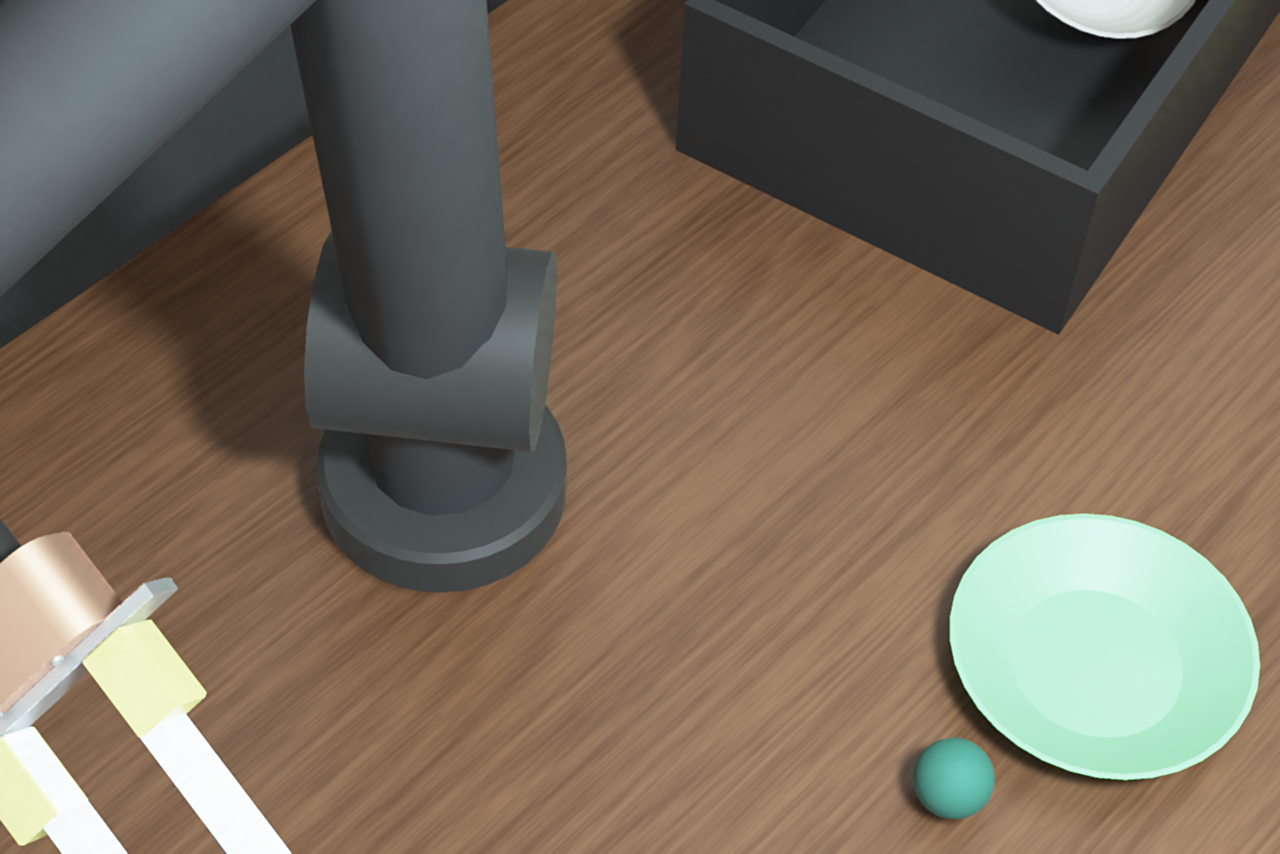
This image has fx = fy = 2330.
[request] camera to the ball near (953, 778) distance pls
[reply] roughly 1.12 metres
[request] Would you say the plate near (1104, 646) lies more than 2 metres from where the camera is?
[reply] no
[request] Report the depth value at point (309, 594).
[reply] roughly 1.22 metres
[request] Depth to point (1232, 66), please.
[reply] roughly 1.44 metres
